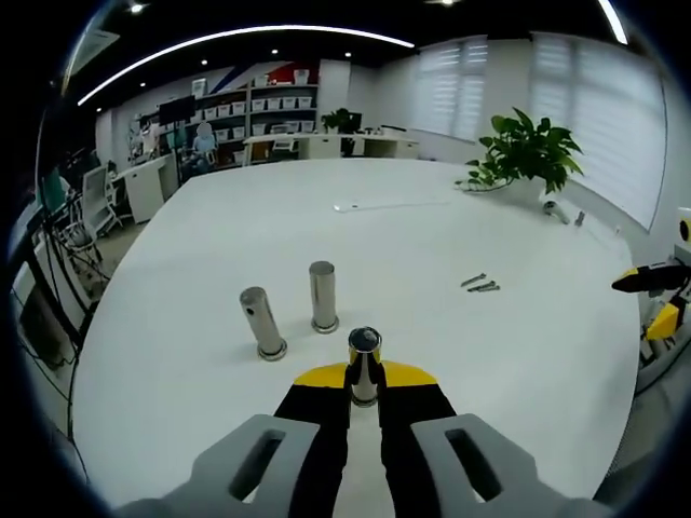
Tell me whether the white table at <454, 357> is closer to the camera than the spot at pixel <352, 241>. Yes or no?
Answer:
Yes
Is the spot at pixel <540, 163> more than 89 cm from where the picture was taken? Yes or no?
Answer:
No
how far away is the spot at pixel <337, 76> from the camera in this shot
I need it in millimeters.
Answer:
3842 mm.
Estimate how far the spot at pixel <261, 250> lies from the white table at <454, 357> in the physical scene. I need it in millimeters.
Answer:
Roughly 273 mm in a straight line.
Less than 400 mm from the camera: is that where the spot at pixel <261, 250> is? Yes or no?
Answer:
Yes
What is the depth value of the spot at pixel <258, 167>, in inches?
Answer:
I'd estimate 30.1 in.
